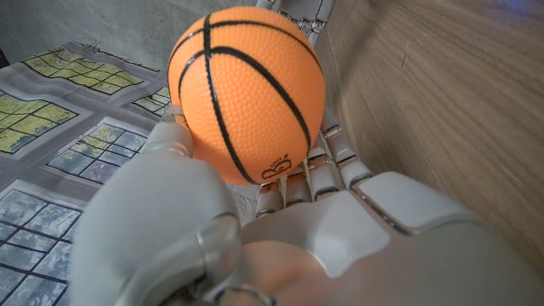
(1) For the surface at (391,42) and the surface at (422,159), how much farther from the camera is the first?
Solution: 11.3 centimeters.
(2) Compute the depth of the surface at (378,106) in camera coordinates.
Solution: 28.2 centimeters.
(3) quick q: the surface at (399,161) farther from cam than the surface at (58,229)? (Y/N)
Solution: N.
(4) What's the straight distance from the surface at (378,106) over to the surface at (58,229)?
Solution: 60.7 centimeters.
